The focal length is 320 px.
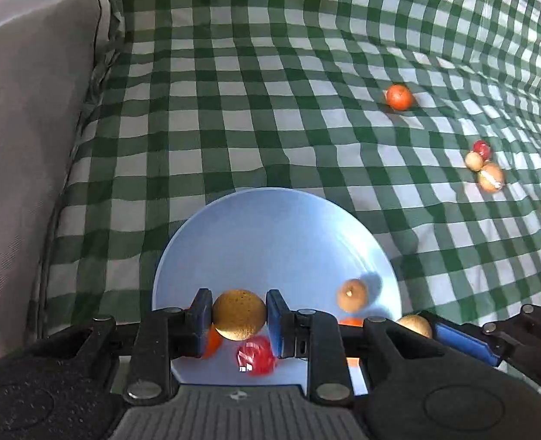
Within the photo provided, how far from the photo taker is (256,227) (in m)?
0.269

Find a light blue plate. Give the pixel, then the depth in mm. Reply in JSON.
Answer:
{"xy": [275, 233], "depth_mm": 272}

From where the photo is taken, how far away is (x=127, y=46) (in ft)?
1.255

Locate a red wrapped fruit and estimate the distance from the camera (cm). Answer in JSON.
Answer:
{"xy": [255, 359], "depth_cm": 20.3}

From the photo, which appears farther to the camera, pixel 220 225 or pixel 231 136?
pixel 231 136

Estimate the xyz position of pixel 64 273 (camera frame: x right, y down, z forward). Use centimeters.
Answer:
(-16.6, 4.4, 21.9)

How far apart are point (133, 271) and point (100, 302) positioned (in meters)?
0.037

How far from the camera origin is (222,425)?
5.0 cm

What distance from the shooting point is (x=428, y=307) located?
0.270 metres

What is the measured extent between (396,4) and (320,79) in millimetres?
255

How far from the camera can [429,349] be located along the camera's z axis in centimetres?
7.8

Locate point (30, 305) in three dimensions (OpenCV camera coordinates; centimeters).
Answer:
(-18.5, 6.8, 19.2)

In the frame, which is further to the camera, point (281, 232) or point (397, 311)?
point (281, 232)

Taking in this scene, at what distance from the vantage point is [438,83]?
0.462 metres

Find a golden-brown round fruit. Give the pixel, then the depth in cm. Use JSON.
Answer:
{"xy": [239, 314], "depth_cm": 13.2}

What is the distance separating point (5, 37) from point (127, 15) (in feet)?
0.895

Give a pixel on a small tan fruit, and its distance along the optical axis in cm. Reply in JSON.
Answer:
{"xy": [352, 295], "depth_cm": 24.4}

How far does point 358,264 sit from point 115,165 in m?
0.244

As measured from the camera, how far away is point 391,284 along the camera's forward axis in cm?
25.2

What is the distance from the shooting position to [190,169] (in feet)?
0.979

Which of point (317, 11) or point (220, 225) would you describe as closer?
point (220, 225)
